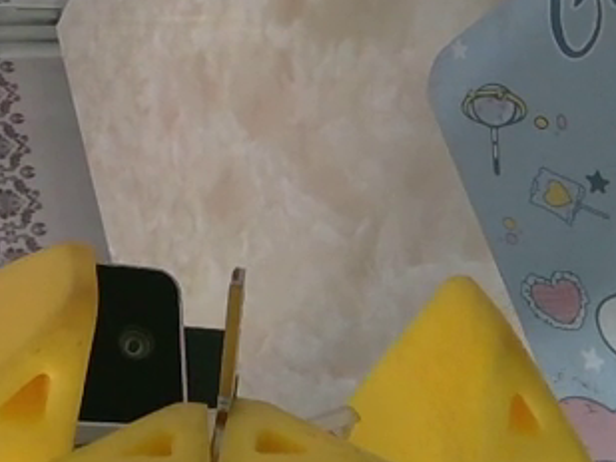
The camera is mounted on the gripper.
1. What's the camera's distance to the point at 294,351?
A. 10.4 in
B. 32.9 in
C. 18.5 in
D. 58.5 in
C
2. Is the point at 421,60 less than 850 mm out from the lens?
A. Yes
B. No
A
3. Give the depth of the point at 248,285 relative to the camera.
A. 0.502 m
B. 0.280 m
A
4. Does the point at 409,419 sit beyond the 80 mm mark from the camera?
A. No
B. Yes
B
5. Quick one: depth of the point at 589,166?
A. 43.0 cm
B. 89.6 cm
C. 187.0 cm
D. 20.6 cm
D
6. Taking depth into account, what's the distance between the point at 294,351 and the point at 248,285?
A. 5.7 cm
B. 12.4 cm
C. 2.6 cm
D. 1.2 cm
A
